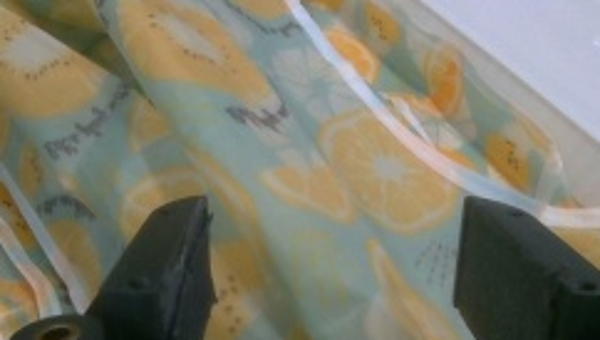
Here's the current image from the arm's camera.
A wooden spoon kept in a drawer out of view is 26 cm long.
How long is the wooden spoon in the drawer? 26 cm
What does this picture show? It shows loosely crumpled, pale green and yellow printed material with pale edging, lying on a white surface in front of a dark gripper.
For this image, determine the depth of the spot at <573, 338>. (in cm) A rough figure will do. 7
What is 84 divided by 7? It is 12.
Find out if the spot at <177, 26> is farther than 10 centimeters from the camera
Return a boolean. true
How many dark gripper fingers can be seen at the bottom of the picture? There are two dark gripper fingers.
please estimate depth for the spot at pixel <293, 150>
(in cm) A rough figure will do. 15
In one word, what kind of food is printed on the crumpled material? Fruit
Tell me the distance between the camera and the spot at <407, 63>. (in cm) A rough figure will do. 29
